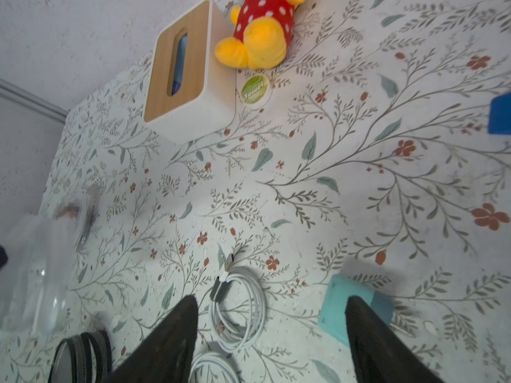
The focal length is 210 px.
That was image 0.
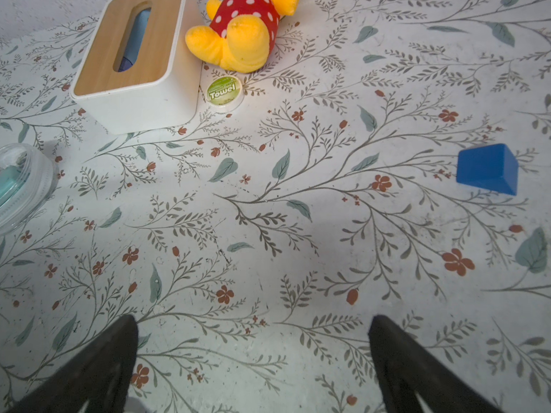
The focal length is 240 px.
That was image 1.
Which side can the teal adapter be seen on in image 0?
right
